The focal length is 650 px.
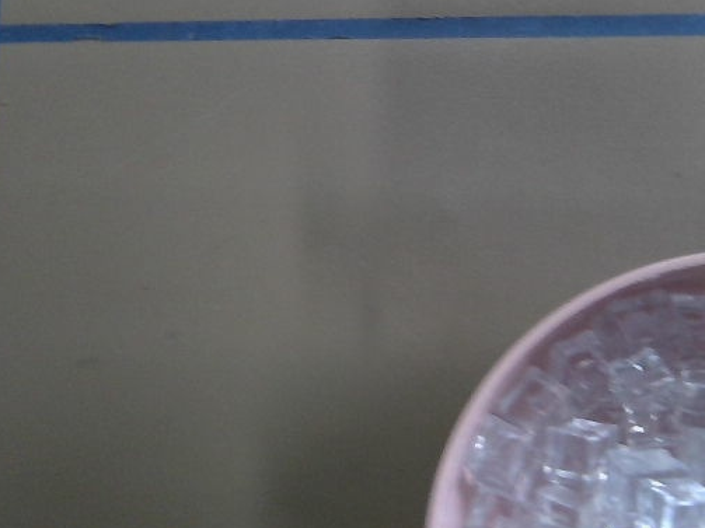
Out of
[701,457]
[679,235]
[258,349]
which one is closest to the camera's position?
[701,457]

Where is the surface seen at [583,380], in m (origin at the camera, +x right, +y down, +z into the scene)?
(0.091, 0.046, 0.249)

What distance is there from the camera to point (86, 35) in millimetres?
351

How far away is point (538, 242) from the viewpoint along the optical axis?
0.991ft

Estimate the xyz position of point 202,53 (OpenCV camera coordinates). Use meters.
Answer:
(-0.076, -0.107, 0.338)

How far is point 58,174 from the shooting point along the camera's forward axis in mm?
352

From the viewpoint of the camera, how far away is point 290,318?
0.325m

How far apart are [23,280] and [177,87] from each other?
5.19 inches

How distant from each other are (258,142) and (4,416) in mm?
201

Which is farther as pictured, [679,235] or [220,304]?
[220,304]

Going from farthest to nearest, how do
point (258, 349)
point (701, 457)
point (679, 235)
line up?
point (258, 349), point (679, 235), point (701, 457)

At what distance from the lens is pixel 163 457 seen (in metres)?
0.337

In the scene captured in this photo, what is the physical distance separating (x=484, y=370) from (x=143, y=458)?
0.592 ft

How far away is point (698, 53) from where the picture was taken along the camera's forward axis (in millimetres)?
290

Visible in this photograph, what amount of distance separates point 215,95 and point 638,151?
209 mm

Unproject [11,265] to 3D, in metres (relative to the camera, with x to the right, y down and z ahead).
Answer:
(-0.181, 0.001, 0.357)

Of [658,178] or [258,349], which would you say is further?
[258,349]

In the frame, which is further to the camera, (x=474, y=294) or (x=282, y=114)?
(x=282, y=114)

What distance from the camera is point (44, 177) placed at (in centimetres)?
35.4

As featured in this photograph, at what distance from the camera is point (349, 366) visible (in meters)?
0.319

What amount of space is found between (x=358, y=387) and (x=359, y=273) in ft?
0.183

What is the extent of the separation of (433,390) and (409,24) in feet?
0.585

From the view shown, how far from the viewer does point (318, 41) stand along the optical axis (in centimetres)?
32.6
